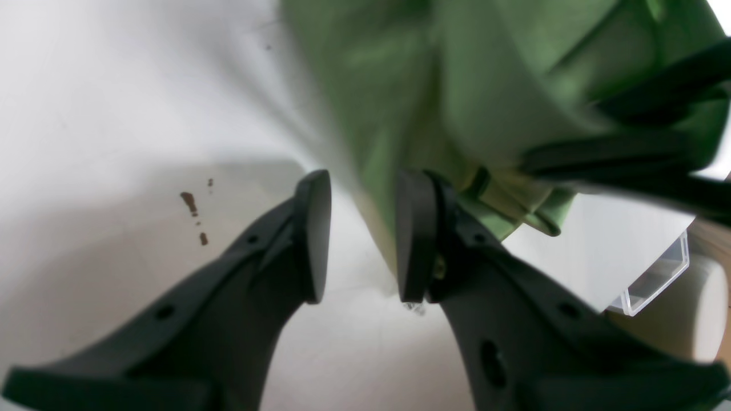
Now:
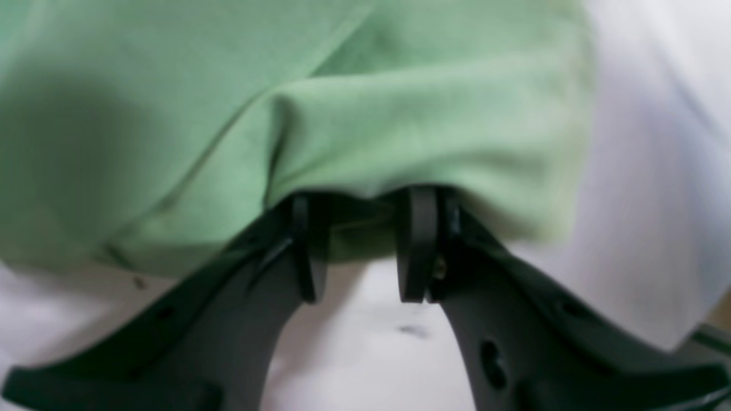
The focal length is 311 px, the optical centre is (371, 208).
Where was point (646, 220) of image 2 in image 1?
[562, 238]
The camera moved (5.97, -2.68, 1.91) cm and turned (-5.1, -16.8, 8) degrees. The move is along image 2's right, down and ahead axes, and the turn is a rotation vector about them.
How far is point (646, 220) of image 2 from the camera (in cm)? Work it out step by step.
In image 1: (562, 238)
Lens distortion: small
Without the rotation = (562, 238) rotated by (5.1, 16.8, -8) degrees = (721, 173)
Shift in x = 721 − 646 = 75 px
Pixels from centre = 721 − 371 = 350 px
Depth = (focal length × move right − pixels from centre × move ahead) ÷ shift = (311 × 5.97 − 350 × 1.91) ÷ 75 = (1856.67 − 668.5) ÷ 75 = 1188.17 ÷ 75 = 15.8 cm
